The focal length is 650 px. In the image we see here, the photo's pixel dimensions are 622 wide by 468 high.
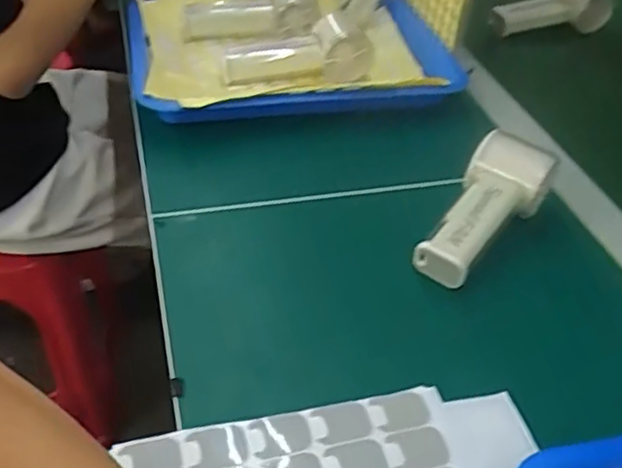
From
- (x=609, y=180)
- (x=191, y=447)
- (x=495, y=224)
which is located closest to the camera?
(x=191, y=447)

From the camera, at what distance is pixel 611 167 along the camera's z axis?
112.3 cm

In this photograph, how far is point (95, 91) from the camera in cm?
107.2

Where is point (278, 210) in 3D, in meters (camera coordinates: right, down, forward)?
(-0.027, -0.020, 0.542)

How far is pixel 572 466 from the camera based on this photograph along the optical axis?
36.0cm

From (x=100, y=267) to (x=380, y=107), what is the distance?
2.942 feet

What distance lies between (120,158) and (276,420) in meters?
0.642

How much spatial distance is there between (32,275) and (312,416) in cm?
66.1

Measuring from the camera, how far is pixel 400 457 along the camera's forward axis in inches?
14.70

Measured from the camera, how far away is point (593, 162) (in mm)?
1116

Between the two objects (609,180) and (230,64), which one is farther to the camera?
(609,180)

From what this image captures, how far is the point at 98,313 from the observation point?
1.435 metres

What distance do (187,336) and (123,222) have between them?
0.416m

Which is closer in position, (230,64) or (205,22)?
(230,64)

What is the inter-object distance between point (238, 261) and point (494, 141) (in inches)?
9.17

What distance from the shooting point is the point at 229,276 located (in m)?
0.557

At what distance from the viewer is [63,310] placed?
1.403 metres

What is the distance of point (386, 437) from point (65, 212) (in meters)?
0.634

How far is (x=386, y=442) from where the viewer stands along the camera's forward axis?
379 mm

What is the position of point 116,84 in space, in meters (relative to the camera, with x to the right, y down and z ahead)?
(-0.337, -0.260, 1.124)

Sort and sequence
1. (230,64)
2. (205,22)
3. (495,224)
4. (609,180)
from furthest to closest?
(609,180), (205,22), (230,64), (495,224)

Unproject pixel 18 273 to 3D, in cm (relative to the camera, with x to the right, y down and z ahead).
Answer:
(-40.7, 5.5, 89.9)

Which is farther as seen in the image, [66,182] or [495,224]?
[66,182]
